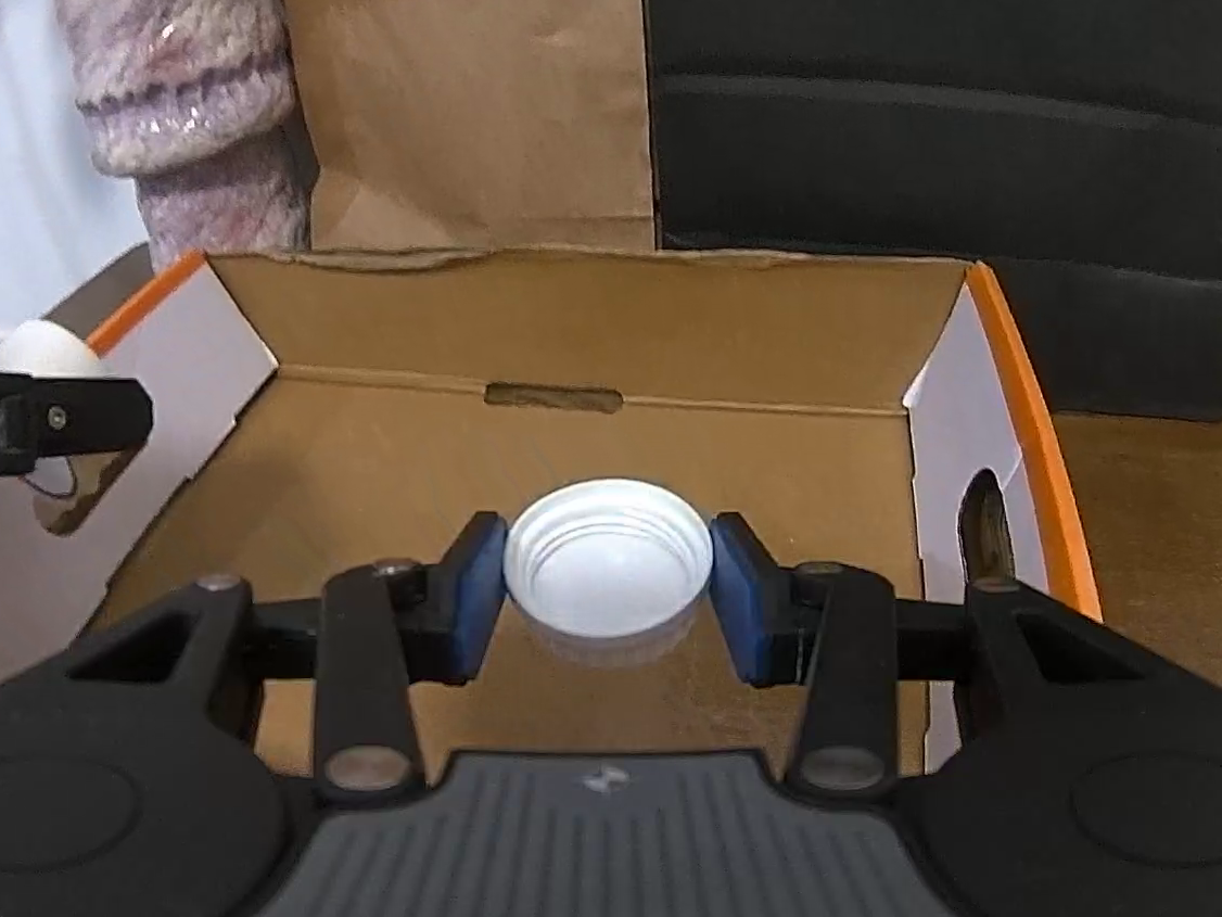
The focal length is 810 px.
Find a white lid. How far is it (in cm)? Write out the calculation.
Location: (609, 559)
Edge pixels: (505, 558), (711, 558)
Apparent size = 711 - 505 = 206 px
Physical size ≈ 3.2 cm
Distance = focal length * physical size / apparent size = 810 * 3.2 / 206 = 12.6 cm
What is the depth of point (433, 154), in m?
0.374
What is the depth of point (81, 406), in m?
0.135
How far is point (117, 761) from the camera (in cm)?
4.9
